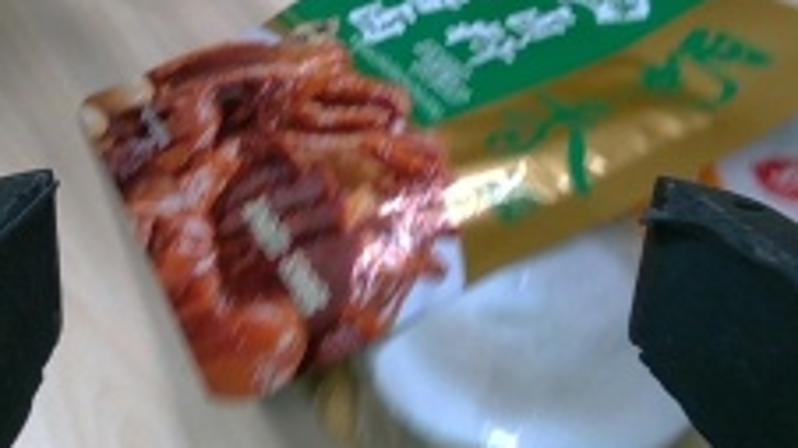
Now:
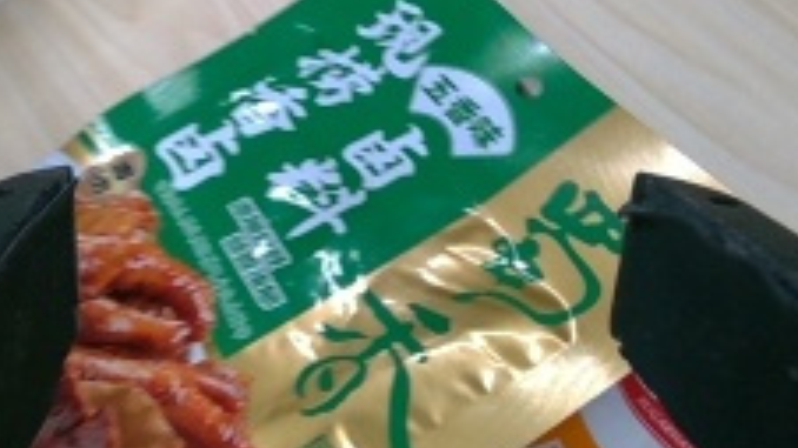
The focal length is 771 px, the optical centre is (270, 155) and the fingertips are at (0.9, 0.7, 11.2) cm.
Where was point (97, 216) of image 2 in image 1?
[299, 56]
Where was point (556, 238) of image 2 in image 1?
[695, 60]
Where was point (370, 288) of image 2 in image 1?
[541, 92]
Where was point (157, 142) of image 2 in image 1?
[348, 13]
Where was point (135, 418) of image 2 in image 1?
[348, 167]
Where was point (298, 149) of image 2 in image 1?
[467, 18]
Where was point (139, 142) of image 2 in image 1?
[333, 14]
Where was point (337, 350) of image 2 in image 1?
[518, 124]
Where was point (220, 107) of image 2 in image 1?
out of view
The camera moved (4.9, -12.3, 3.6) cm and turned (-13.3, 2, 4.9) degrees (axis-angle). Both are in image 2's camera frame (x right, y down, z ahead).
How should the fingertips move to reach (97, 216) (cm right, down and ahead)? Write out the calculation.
Match in image 1: (299, 56)
Lens distortion: small
Without the rotation = (299, 56) rotated by (13.3, -2, -4.9) degrees = (256, -136)
Shift in y = -136 - 216 = -352 px
Pixels from centre = -136 - 155 = -291 px
Depth = (focal length · move down - pixels from centre · move ahead) / shift = (771 · (-12.3) - (-291) · 3.6) / (-352) = (-9483.3 - (-1047.6)) / (-352) = -8435.7 / (-352) = 24.0 cm
Right of the camera = (x - centre x) · depth / focal length = (97 - 270) · 24.0 / 771 = -5.4 cm
Down from the camera = (y - centre y) · depth / focal length = (216 - 155) · 24.0 / 771 = 1.9 cm
Offset = (right, down, depth) - fingertips = (-5.4, 1.9, 24.0) - (0.9, 0.7, 11.2) = (-6.3, 1.2, 12.8) cm
Would the fingertips close on that exact spot? no
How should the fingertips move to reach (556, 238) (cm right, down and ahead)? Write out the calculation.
Match in image 1: (695, 60)
Lens distortion: small
Without the rotation = (695, 60) rotated by (13.3, -2, -4.9) degrees = (668, -164)
Shift in y = -164 - 238 = -402 px
Pixels from centre = -164 - 155 = -319 px
Depth = (focal length · move down - pixels from centre · move ahead) / shift = (771 · (-12.3) - (-319) · 3.6) / (-402) = (-9483.3 - (-1148.4)) / (-402) = -8334.9 / (-402) = 20.7 cm
Right of the camera = (x - centre x) · depth / focal length = (556 - 270) · 20.7 / 771 = 7.7 cm
Down from the camera = (y - centre y) · depth / focal length = (238 - 155) · 20.7 / 771 = 2.2 cm
Offset = (right, down, depth) - fingertips = (7.7, 2.2, 20.7) - (0.9, 0.7, 11.2) = (6.8, 1.5, 9.5) cm
Would the fingertips close on that exact spot? no
